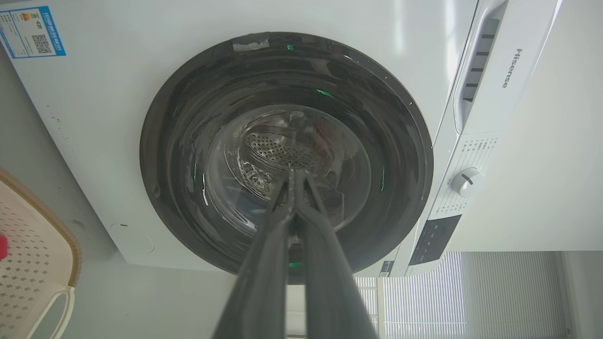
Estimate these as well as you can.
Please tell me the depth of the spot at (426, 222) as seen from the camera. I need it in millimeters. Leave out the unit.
503
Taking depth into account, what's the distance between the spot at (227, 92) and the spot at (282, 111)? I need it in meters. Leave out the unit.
0.099
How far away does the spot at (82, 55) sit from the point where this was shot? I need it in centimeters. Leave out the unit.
34.6
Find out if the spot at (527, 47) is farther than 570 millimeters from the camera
No
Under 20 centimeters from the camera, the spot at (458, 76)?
No
